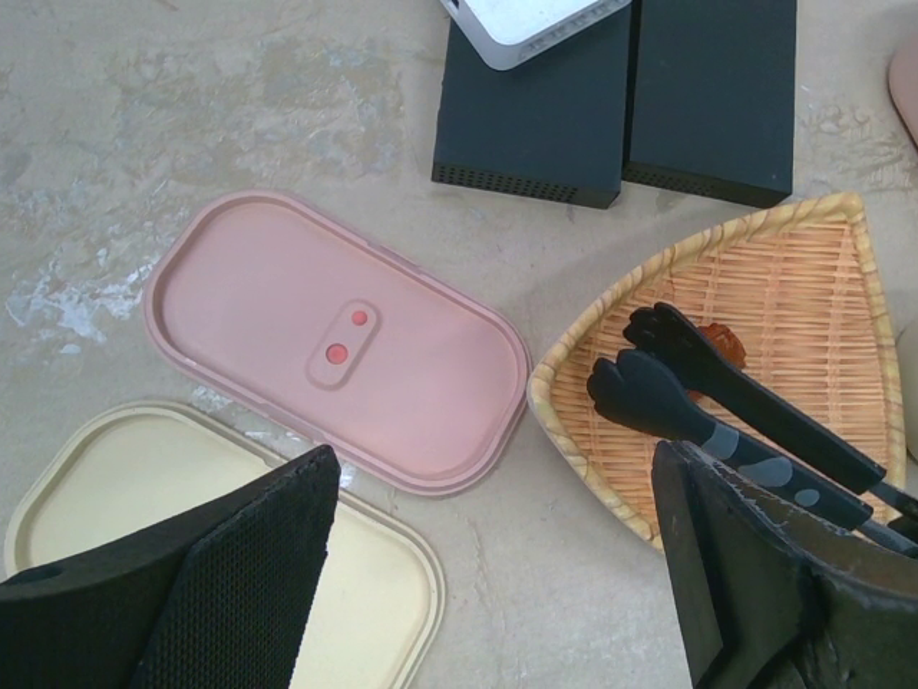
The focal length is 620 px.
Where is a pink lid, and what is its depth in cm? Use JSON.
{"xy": [294, 316], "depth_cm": 30.4}
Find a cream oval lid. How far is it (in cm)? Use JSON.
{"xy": [151, 460], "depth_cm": 28.2}
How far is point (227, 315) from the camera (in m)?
0.297
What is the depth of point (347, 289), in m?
0.312
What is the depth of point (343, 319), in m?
0.309
